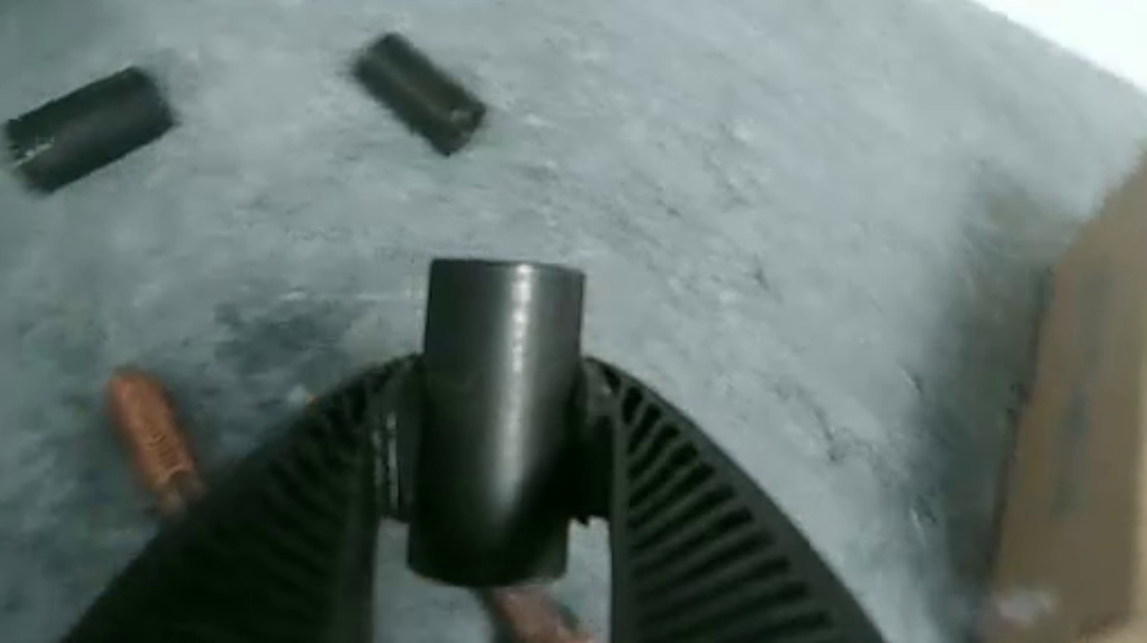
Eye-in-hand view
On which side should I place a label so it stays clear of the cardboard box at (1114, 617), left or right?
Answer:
left
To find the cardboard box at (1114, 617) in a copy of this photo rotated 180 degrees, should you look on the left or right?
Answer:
left
